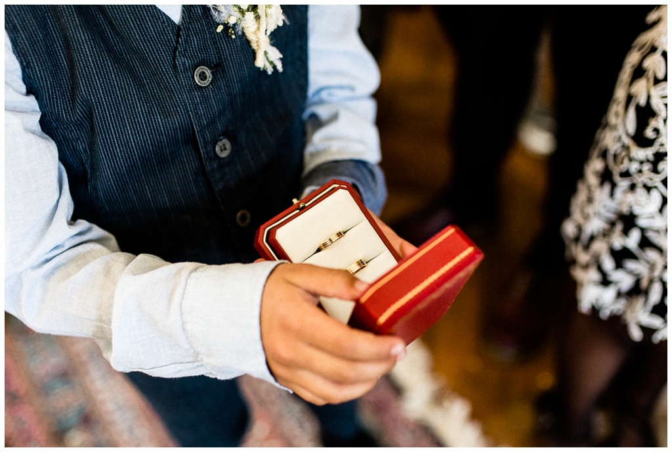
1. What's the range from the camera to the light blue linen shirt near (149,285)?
Approximately 409 mm.
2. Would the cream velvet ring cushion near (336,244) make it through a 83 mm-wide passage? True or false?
True.
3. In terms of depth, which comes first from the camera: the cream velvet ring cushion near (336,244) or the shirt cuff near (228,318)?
Going with the shirt cuff.
